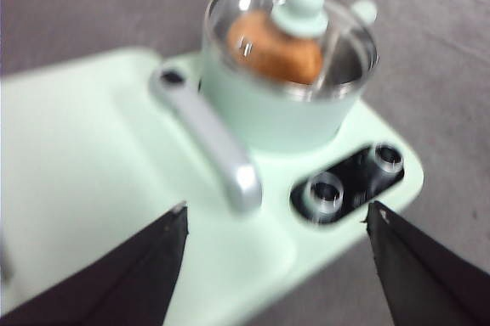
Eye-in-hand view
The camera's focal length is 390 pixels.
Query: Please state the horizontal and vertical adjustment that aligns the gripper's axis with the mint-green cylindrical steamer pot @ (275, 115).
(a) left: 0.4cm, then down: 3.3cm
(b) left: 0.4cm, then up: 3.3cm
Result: a
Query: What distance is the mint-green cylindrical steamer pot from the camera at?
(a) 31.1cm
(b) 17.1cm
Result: a
